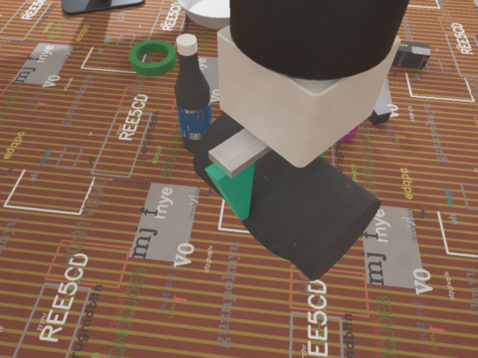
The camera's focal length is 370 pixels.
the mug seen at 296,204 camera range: 0.213 m
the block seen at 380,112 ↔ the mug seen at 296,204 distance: 0.614 m
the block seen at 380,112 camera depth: 0.752 m
